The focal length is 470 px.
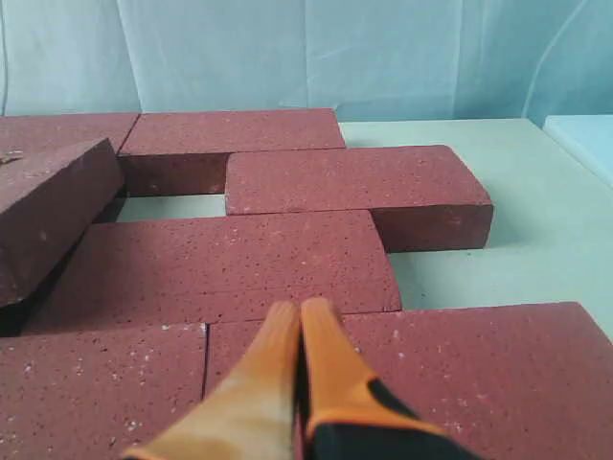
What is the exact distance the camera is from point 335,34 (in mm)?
650

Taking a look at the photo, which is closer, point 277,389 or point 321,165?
point 277,389

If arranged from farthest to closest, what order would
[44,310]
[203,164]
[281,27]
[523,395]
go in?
1. [281,27]
2. [203,164]
3. [44,310]
4. [523,395]

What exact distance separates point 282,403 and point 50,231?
311 mm

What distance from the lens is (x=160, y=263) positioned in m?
0.342

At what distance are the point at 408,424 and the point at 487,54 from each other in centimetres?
68.6

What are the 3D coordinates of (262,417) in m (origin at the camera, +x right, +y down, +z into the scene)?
(-0.006, 0.030, 0.069)

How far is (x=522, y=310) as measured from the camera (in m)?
0.297

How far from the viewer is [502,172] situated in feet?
1.843

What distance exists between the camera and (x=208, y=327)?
0.933 ft

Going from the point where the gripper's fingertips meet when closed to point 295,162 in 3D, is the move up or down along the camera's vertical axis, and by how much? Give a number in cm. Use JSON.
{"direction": "up", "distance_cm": 7.9}

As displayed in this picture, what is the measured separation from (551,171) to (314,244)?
0.357 meters

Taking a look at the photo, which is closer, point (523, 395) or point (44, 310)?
point (523, 395)

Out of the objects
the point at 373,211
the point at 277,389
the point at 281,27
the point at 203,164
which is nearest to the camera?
the point at 277,389

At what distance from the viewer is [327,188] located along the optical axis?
430mm

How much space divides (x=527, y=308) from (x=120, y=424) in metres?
0.244

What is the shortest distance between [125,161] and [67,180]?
12.8 centimetres

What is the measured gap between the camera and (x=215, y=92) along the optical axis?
2.293 ft

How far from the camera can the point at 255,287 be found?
12.68 inches

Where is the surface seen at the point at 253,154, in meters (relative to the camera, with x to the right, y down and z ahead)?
(-0.053, -0.057, 0.486)

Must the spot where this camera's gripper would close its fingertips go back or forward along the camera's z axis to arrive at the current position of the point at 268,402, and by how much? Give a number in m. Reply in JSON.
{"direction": "back", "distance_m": 0.048}

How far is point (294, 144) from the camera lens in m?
0.508

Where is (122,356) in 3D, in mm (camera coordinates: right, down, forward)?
(-102, 82, 267)

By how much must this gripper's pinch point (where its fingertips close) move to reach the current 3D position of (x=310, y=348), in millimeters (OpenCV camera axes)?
(2, -5, -28)

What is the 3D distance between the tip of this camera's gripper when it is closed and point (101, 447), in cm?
16.3

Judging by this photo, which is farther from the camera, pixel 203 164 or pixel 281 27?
pixel 281 27

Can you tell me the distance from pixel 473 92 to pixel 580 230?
0.976 feet
